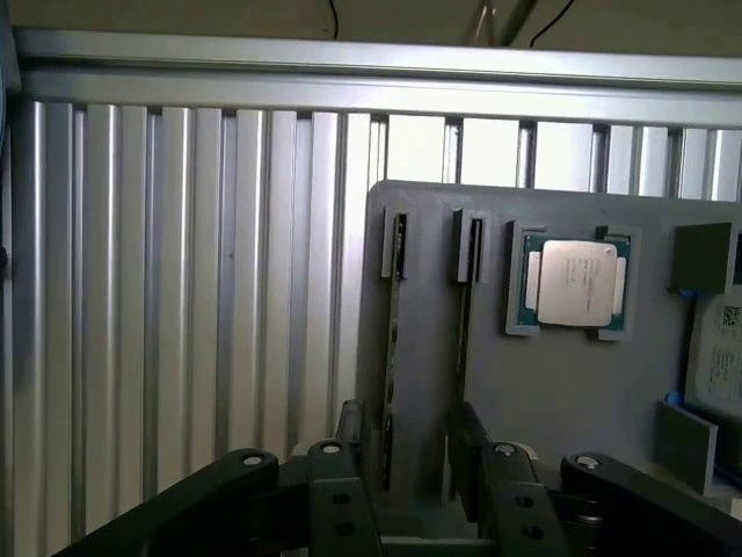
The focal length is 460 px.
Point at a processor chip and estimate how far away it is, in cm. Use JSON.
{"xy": [577, 269], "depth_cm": 22.5}
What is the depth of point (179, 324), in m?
0.248
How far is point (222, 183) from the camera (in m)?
0.247
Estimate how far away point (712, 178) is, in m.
0.245
